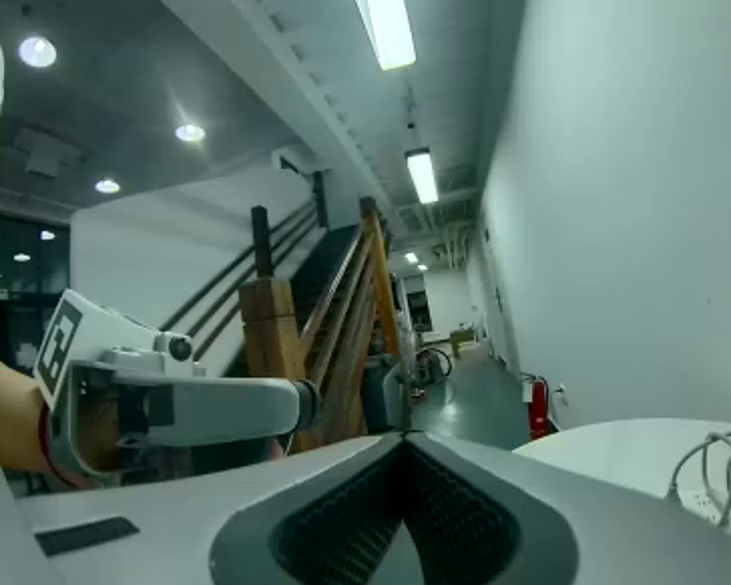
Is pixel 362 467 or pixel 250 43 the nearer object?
pixel 362 467

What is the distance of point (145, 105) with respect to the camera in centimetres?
176.3

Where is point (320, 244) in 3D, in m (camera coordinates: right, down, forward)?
(-0.682, -0.715, 4.486)

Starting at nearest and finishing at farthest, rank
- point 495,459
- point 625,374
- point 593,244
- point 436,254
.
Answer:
point 495,459 < point 625,374 < point 593,244 < point 436,254

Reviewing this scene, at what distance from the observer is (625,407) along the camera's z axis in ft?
2.63

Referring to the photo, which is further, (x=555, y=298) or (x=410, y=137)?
(x=410, y=137)

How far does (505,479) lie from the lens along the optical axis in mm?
68

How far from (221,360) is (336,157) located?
1.88 metres

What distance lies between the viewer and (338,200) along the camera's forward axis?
4.66 m

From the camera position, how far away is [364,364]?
7.597 feet

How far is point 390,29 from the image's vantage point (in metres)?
1.00

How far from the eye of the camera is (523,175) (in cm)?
153.6

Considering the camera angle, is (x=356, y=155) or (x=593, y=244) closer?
(x=593, y=244)

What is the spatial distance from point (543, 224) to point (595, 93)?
0.86 meters

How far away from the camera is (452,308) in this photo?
172.84 inches

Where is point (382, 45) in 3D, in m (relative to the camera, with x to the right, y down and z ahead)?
(0.045, -1.065, 1.078)

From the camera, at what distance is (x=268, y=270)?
10.913 ft

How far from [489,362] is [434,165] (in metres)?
2.76

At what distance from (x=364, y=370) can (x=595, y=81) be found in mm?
2179

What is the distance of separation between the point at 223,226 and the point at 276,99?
5.460ft

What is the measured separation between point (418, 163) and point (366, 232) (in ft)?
2.96

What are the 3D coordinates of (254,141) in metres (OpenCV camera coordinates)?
(-1.171, -1.523, 2.849)

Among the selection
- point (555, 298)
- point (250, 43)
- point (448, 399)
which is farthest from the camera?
point (448, 399)
